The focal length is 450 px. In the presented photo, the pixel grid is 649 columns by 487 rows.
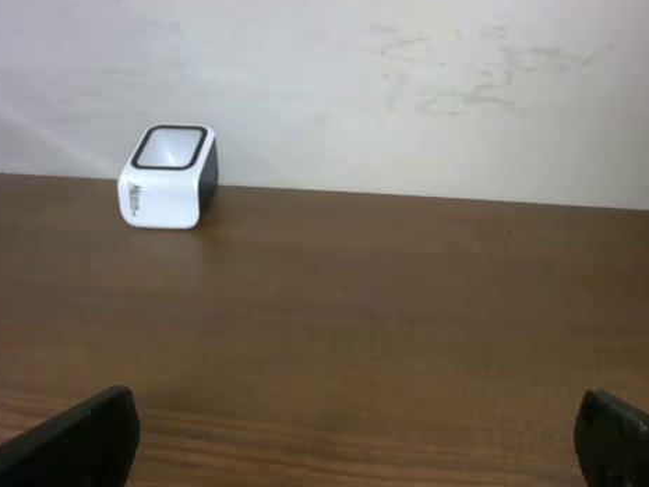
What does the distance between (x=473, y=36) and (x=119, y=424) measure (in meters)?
0.551

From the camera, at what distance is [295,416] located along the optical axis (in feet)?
0.991

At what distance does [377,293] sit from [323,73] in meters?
0.297

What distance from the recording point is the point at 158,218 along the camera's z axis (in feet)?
1.723

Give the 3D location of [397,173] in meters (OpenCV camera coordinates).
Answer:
(0.100, -0.095, 0.612)

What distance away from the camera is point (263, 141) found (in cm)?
61.5

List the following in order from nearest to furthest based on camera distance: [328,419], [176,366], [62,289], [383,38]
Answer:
[328,419] < [176,366] < [62,289] < [383,38]

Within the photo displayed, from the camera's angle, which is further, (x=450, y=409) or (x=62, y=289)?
(x=62, y=289)

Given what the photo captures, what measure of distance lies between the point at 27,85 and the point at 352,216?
0.465 metres

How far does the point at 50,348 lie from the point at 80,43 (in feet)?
1.342

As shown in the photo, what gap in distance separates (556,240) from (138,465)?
468mm

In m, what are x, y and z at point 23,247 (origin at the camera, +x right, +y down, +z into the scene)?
(-0.319, 0.005, 0.500)

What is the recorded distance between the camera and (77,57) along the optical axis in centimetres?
59.4

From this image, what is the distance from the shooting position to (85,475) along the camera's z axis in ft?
0.267

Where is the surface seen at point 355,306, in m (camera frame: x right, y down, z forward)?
(0.028, 0.056, 0.406)

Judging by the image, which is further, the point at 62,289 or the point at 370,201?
the point at 370,201

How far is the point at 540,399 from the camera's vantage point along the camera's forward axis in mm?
309

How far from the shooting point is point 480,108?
554 millimetres

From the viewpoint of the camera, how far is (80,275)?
453 millimetres

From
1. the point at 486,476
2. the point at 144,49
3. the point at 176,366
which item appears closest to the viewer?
the point at 486,476

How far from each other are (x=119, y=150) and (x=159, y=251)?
23.7cm

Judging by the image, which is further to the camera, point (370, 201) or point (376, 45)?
point (370, 201)

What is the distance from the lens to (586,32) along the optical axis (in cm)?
49.7
